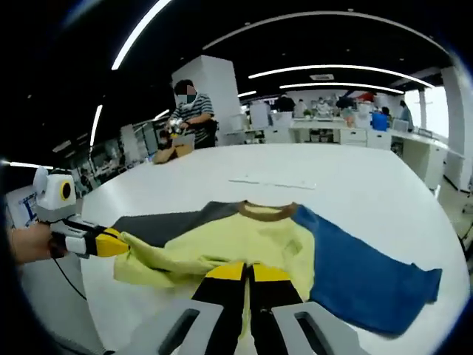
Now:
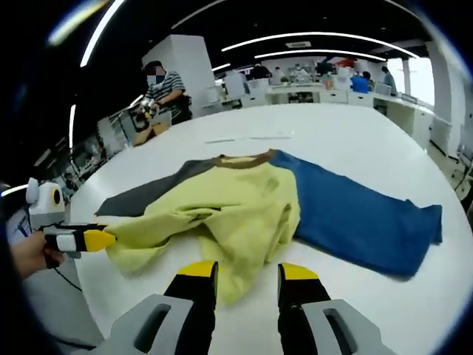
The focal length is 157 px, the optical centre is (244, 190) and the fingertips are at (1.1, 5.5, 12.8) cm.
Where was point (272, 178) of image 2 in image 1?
[293, 238]
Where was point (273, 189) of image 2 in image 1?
[293, 250]
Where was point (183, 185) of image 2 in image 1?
[206, 228]
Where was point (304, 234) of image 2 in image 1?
[313, 298]
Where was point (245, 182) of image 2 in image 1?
[267, 237]
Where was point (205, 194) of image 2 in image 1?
[227, 244]
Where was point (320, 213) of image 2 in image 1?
[331, 277]
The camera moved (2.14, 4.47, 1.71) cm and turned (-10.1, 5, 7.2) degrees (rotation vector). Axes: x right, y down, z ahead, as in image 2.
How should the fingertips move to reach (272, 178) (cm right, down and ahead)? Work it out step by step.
Match in image 1: (293, 238)
Lens distortion: too large to triangulate
Depth by eye ~ 23.0 cm
Right of the camera = (x - centre x) * depth / focal length = (272 - 244) * 23.0 / 157 = 4.1 cm
Down from the camera = (y - centre y) * depth / focal length = (178 - 190) * 23.0 / 157 = -1.8 cm
From the fingertips = (right, down, depth) - fingertips = (4.1, -1.8, 23.0) - (1.1, 5.5, 12.8) = (3.0, -7.3, 10.2) cm
Would the fingertips close on that exact spot? no
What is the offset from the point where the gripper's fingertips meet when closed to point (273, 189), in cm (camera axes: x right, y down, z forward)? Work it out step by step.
Match in image 1: (293, 250)
Lens distortion: too large to triangulate
Depth by eye ~ 20.4 cm
Right of the camera = (x - centre x) * depth / focal length = (273 - 244) * 20.4 / 157 = 3.8 cm
Down from the camera = (y - centre y) * depth / focal length = (189 - 190) * 20.4 / 157 = -0.1 cm
From the fingertips = (right, down, depth) - fingertips = (3.8, -0.1, 20.4) - (1.1, 5.5, 12.8) = (2.7, -5.6, 7.6) cm
Would the fingertips close on that exact spot? no
